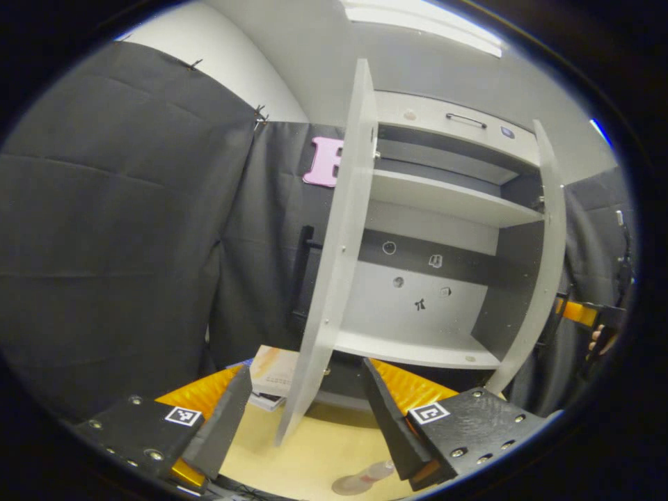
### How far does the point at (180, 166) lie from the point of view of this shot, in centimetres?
69.4 centimetres

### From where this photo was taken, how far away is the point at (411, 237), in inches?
28.2 inches

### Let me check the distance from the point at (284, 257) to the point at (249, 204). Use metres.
0.351 metres

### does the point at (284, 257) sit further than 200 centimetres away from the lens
no

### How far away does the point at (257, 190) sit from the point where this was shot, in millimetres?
1033 millimetres

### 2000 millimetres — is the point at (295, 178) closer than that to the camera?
yes

